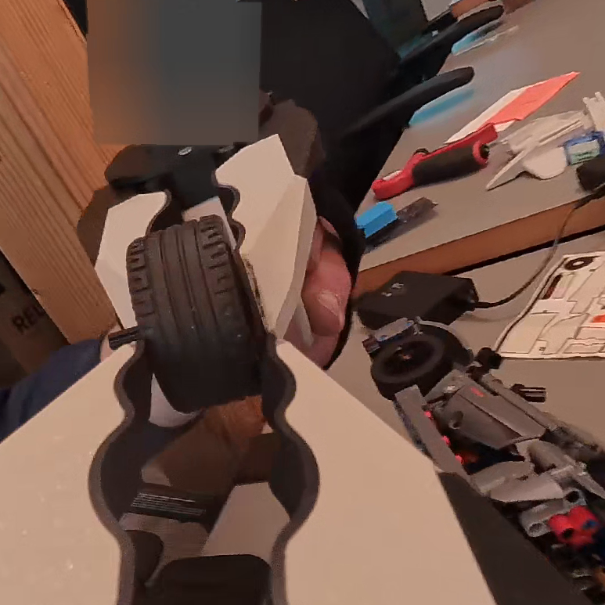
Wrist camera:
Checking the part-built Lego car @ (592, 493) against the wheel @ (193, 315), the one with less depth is the wheel.
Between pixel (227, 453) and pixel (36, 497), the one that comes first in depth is pixel (36, 497).
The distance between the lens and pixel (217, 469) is 78.2 centimeters.
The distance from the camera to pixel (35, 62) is 64.9 centimeters.
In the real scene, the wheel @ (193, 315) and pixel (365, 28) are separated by 238.6 centimeters, point to point.
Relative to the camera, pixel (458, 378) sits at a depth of 32.1 centimeters.
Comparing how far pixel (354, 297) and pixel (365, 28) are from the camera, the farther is pixel (365, 28).
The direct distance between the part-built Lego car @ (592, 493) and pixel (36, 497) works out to 22.1 centimeters.
